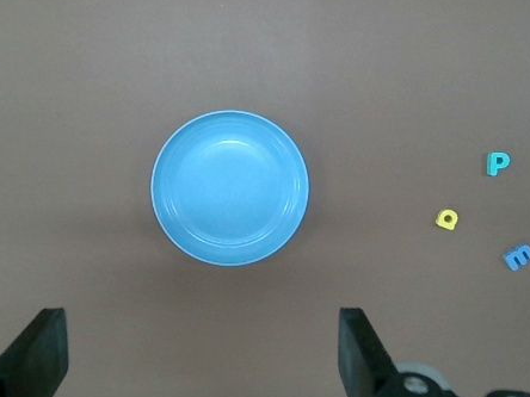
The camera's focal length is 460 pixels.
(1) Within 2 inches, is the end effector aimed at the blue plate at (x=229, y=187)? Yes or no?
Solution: yes
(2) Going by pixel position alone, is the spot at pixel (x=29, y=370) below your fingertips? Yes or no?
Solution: yes
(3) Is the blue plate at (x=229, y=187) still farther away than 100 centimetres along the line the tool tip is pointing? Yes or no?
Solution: no
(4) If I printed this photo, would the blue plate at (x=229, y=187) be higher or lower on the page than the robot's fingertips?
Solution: higher
